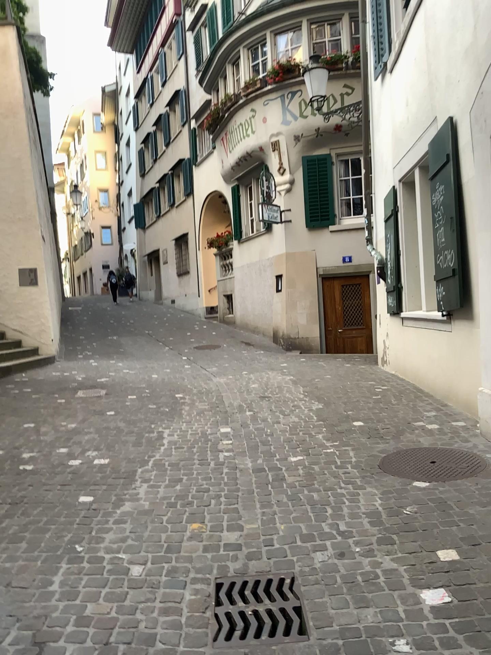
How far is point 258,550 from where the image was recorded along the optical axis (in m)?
2.72

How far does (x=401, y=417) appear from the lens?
492cm

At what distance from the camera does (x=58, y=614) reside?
219 centimetres

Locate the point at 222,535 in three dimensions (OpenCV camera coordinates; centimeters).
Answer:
(-12, 113, 288)

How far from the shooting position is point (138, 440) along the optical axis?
15.1 feet

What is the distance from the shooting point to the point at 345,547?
2.68 m

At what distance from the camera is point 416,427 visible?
4586 millimetres

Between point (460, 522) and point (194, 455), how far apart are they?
6.60 ft

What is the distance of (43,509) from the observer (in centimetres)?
322

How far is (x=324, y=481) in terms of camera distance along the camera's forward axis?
3570 mm

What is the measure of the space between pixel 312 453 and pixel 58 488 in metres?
1.83

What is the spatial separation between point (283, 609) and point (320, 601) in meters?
0.15

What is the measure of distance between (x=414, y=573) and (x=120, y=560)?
53.6 inches

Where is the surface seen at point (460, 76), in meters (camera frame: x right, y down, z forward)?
(1.71, -1.93, 4.33)

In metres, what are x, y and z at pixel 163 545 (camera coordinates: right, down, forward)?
(-0.41, 1.14, 2.77)

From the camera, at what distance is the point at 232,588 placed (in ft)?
7.86
